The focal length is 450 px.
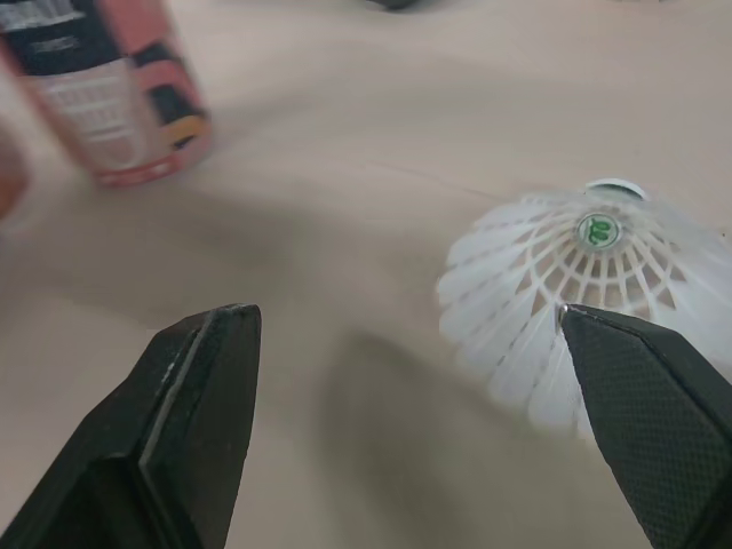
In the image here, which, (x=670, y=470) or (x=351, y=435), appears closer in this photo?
(x=670, y=470)

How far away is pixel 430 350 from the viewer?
133 millimetres

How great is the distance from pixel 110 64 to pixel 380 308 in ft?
0.455

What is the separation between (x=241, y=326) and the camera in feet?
0.283

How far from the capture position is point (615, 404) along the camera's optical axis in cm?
7.9

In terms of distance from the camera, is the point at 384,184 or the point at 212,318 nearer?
the point at 212,318

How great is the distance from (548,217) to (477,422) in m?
0.072

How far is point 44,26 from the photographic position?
0.495 ft

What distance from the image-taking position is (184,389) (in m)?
0.063

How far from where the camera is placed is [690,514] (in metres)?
0.061

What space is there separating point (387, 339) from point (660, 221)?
0.096 meters

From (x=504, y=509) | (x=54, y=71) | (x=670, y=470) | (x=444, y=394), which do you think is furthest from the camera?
(x=54, y=71)

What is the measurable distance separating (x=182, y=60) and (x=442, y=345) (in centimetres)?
17.3

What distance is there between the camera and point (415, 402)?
4.77 inches

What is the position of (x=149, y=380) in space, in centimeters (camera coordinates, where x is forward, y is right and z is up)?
(6.4, -3.2, -1.5)

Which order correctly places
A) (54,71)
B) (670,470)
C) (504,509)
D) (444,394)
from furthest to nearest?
(54,71) > (444,394) > (504,509) > (670,470)

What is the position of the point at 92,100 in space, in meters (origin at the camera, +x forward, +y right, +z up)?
(0.171, -0.108, 0.068)

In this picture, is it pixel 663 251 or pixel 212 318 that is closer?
pixel 212 318

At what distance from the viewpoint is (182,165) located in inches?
8.18

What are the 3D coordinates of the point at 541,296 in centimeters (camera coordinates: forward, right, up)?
(13.1, 5.1, -0.7)

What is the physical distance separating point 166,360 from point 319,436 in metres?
0.059

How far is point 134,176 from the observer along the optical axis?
0.197 meters
